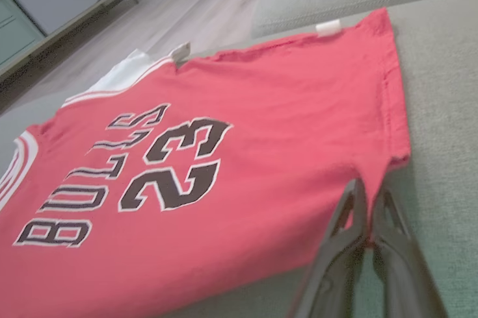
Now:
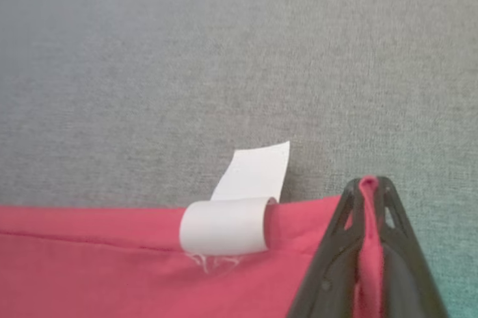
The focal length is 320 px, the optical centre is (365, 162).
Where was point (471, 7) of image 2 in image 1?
out of view
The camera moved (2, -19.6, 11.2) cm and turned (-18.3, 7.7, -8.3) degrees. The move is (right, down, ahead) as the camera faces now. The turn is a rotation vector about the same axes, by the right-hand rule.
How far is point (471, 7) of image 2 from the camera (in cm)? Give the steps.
In image 1: out of view, so can't triangulate
Depth ≈ 20.1 cm
